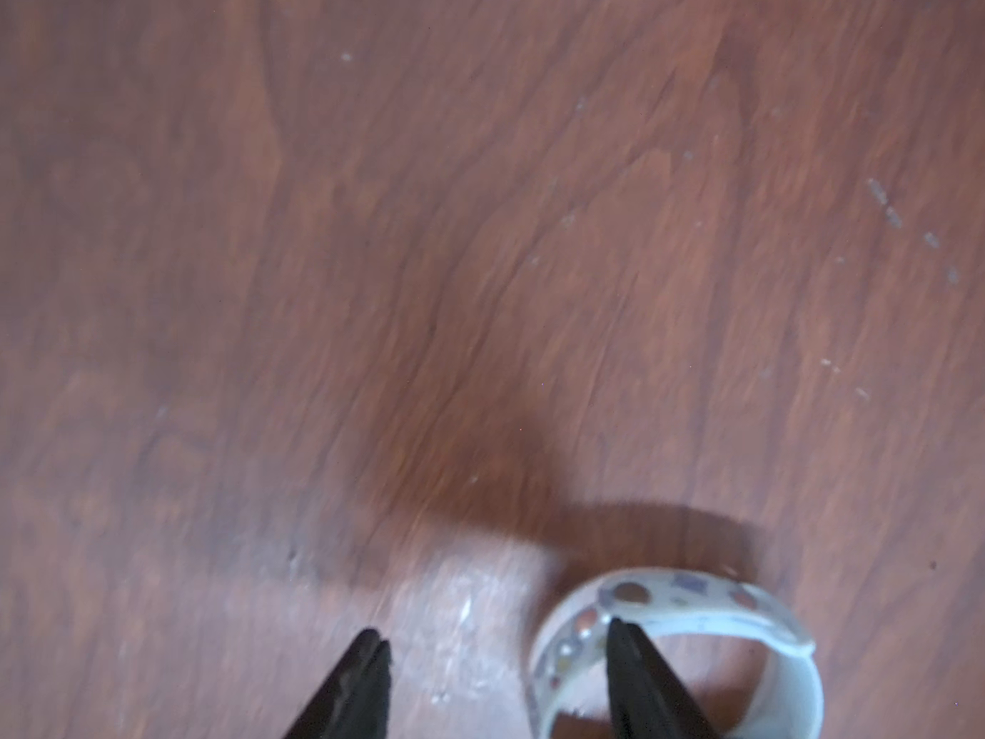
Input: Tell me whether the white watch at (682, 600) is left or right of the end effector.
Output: right
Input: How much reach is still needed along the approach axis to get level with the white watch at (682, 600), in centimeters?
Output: around 1.0 centimeters
